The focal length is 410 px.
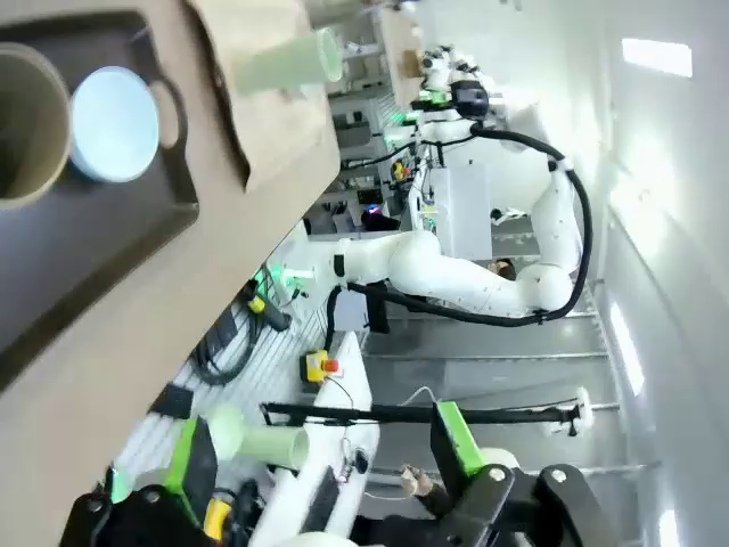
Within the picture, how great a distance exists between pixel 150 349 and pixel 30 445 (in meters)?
0.195

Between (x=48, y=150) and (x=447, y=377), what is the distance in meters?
3.715

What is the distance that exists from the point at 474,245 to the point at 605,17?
9.122ft

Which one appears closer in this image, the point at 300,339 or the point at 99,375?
the point at 99,375

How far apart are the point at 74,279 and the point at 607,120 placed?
12.920 feet

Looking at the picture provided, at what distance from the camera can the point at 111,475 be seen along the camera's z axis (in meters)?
0.472

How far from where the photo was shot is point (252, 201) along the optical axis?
0.671 meters

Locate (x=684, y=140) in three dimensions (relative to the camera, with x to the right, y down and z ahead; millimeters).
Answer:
(2190, -947, 2017)

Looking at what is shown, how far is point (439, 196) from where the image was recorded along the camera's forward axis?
236.5 centimetres

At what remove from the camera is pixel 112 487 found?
471 millimetres

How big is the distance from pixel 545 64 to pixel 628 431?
3.598 meters

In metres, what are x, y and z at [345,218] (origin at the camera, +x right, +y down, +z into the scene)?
(-0.086, -0.553, 3.516)

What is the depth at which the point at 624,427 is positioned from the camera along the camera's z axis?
2590 millimetres

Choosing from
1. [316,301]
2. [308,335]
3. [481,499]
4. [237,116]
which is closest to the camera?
[481,499]

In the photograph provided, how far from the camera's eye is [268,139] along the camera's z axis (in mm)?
679

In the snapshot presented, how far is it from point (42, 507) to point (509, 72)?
186.33 inches

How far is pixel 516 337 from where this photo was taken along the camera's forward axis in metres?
3.570

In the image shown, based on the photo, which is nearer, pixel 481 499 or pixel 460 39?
pixel 481 499

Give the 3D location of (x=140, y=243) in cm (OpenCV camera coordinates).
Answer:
(-24.3, -4.5, 42.4)

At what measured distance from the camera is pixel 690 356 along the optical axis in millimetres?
1972

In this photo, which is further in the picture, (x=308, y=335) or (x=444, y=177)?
(x=444, y=177)

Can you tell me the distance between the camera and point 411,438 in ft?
10.099

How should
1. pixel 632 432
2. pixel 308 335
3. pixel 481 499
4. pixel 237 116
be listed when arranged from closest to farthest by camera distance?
pixel 481 499
pixel 237 116
pixel 308 335
pixel 632 432
